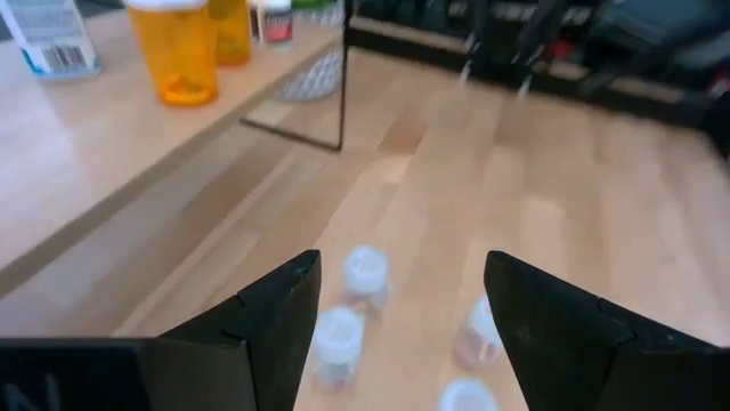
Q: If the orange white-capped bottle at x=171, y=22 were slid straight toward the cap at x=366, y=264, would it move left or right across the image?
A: right
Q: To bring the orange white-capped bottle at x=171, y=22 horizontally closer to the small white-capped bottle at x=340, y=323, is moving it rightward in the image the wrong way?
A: no
